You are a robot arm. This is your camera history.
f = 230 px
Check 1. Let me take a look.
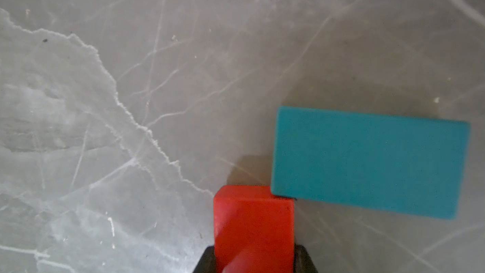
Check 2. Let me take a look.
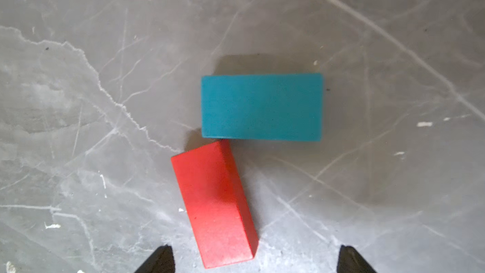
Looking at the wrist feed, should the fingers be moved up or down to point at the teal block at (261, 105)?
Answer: Up.
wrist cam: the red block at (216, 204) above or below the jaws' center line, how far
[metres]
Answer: Up: 0.001 m.
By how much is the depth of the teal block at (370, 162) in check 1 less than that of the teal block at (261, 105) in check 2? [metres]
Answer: 0.038 m.
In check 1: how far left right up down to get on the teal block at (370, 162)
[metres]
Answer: Right: 0.037 m; up: 0.046 m.
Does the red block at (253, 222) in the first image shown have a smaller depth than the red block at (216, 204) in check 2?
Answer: Yes.
